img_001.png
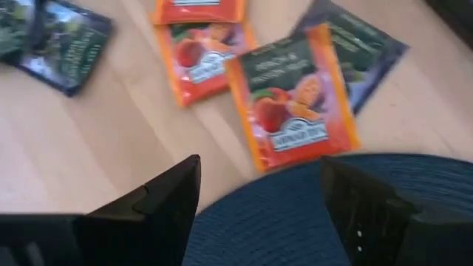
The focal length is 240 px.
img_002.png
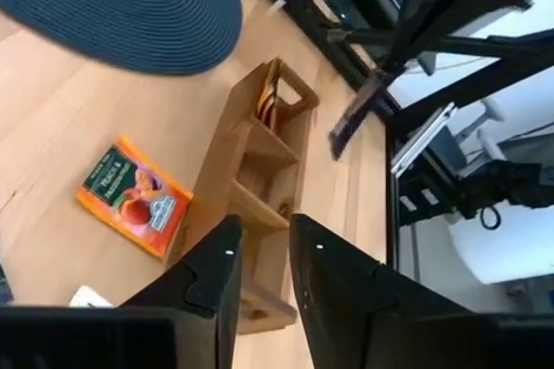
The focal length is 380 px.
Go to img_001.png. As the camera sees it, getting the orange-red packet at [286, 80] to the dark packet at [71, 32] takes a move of 155 mm left, 43 mm up and 33 mm forward.
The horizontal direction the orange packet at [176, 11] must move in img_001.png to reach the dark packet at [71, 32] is left.
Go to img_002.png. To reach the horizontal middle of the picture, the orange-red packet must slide right.
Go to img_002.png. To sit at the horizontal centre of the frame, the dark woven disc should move right.
